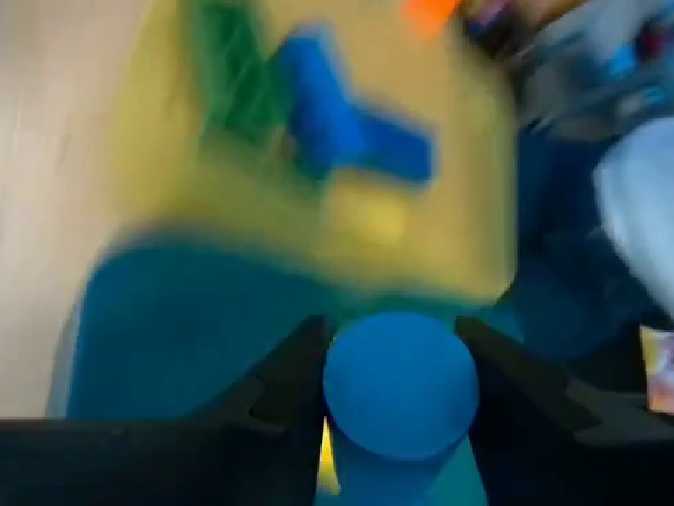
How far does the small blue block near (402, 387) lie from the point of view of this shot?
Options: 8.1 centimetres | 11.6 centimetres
8.1 centimetres

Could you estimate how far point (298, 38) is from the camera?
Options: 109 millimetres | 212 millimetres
212 millimetres

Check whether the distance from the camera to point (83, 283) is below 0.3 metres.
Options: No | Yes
Yes

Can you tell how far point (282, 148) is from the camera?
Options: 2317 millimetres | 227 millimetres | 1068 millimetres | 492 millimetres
227 millimetres

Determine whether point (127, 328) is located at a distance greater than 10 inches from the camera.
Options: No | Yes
No

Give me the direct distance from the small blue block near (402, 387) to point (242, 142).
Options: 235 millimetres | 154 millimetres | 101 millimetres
154 millimetres

